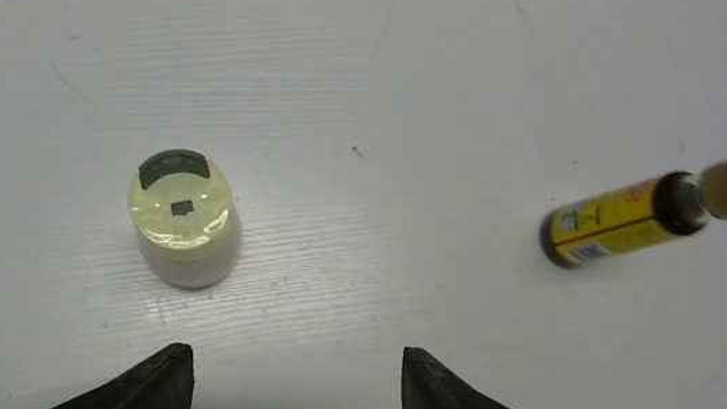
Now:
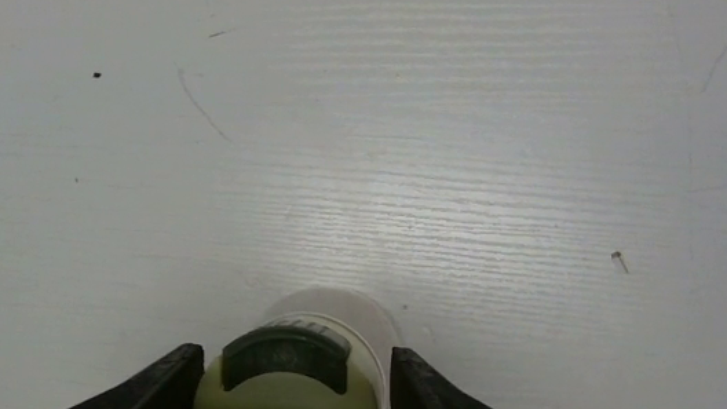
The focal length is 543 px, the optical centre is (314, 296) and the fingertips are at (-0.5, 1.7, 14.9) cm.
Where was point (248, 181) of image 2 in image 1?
[117, 130]
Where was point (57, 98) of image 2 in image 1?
out of view
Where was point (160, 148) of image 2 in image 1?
[45, 115]
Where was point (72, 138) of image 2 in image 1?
out of view
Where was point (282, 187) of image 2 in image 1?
[144, 131]
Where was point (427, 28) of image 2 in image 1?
[218, 27]
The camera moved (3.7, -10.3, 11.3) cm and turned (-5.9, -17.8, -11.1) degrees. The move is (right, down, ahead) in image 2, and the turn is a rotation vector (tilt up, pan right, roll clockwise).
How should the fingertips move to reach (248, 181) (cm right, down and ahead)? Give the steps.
Same point in image 1: (117, 130)
Lens distortion: small
Without the rotation = (117, 130) rotated by (5.9, 17.8, 11.1) degrees = (329, 58)
Shift in y = 58 - 181 = -123 px
Pixels from centre = 58 - 296 = -238 px
Depth = (focal length * move down - pixels from centre * move ahead) / shift = (543 * (-10.3) - (-238) * 11.3) / (-123) = (-5592.9 - (-2689.4)) / (-123) = -2903.5 / (-123) = 23.6 cm
Right of the camera = (x - centre x) * depth / focal length = (248 - 314) * 23.6 / 543 = -2.9 cm
Down from the camera = (y - centre y) * depth / focal length = (181 - 296) * 23.6 / 543 = -5.0 cm
From the fingertips = (right, down, depth) - fingertips = (-2.9, -5.0, 23.6) - (-0.5, 1.7, 14.9) = (-2.4, -6.7, 8.7) cm
Is that point where the fingertips would close? no
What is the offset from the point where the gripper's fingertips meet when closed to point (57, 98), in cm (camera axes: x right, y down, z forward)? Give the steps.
Same point in image 1: out of view, so can't triangulate
Depth: about 25.0 cm
Right of the camera: about -12.0 cm
Down from the camera: about -9.2 cm
From the fingertips = (right, down, depth) - fingertips = (-12.0, -9.2, 25.0) - (-0.5, 1.7, 14.9) = (-11.5, -10.9, 10.1) cm
Is that point where the fingertips would close? no
